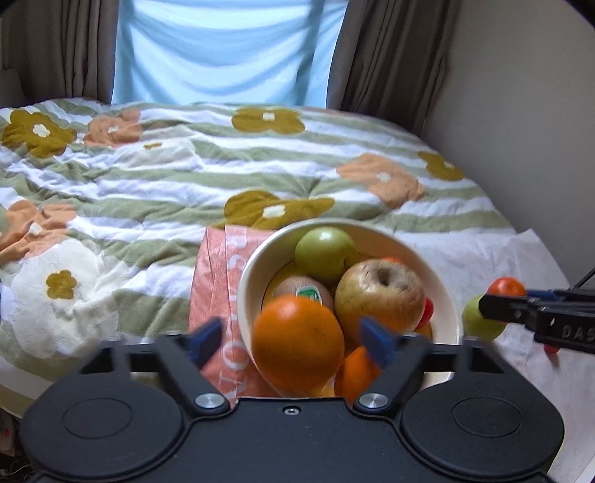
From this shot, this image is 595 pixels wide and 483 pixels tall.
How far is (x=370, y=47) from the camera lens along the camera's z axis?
103.0 cm

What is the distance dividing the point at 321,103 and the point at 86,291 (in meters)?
1.450

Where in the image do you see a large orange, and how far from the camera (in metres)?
(298, 344), 0.139 metres

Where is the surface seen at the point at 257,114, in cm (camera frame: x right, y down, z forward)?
(-12.8, -53.8, 93.0)

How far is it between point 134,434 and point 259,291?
0.598 feet

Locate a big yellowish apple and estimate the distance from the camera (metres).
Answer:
[379,294], 0.186 metres

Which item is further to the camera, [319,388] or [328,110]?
[328,110]

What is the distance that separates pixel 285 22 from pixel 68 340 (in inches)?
58.88

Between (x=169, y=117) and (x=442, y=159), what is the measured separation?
1089mm

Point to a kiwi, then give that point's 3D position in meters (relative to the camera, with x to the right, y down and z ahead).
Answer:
[303, 288], at (0.009, 0.022, 0.208)

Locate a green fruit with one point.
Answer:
(480, 321)

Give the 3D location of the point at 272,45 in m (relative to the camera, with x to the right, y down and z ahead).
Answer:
(-0.096, -1.061, 1.078)

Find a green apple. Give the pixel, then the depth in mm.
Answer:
[325,253], 226 mm

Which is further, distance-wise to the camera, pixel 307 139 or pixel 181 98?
pixel 181 98

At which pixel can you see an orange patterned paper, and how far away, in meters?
(214, 282), 0.236 meters

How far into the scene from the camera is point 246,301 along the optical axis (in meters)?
0.205

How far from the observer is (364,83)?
118.3 cm

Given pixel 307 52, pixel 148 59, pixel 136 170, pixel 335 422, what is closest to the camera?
pixel 335 422

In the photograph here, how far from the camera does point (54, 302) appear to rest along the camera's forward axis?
1.159ft

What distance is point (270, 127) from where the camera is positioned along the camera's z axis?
884 millimetres

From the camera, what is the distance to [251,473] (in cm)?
4.0

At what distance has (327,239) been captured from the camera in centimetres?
23.1

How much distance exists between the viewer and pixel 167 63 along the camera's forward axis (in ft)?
3.319
